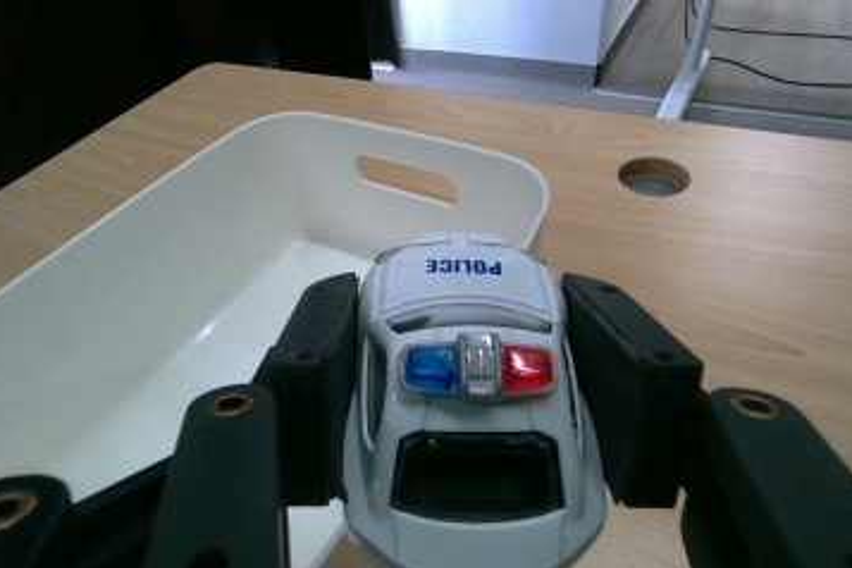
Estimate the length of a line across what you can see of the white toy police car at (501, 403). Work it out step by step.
True span ≈ 3.7 cm
Endpoints: (354, 403), (583, 403)
Apparent span = 583 − 354 = 229 px
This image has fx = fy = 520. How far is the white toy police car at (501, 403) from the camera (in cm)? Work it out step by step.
Distance = focal length × true span / apparent span = 520 × 3.7 / 229 = 8.4 cm
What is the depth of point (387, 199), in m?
0.323
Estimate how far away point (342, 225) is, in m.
0.358
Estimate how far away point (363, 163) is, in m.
0.437
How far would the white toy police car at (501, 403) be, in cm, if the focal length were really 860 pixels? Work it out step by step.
Distance = focal length × true span / apparent span = 860 × 3.7 / 229 = 13.9 cm
